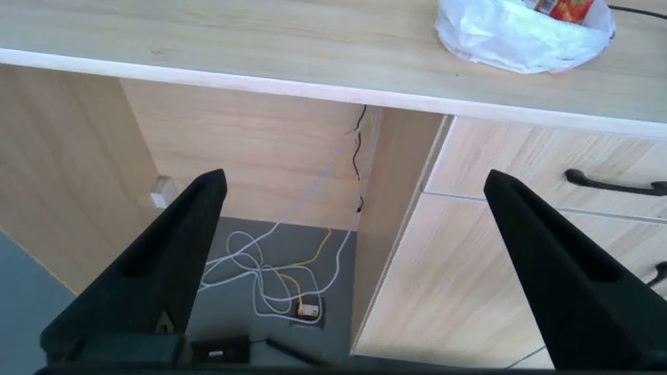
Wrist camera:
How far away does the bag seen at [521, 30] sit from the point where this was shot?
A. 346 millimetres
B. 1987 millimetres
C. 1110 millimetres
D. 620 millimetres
A.
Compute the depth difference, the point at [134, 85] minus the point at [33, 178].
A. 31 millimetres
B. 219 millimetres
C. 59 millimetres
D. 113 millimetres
B.
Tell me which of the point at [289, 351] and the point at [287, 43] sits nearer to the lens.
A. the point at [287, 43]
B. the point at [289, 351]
A.
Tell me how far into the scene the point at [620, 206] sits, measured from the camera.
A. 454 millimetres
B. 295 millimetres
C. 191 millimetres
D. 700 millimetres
A.
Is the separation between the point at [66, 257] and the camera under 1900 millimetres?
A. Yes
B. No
A.
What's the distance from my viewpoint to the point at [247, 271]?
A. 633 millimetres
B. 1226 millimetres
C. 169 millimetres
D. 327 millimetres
B.
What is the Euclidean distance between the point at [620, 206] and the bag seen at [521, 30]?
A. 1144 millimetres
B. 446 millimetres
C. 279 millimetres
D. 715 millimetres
C.
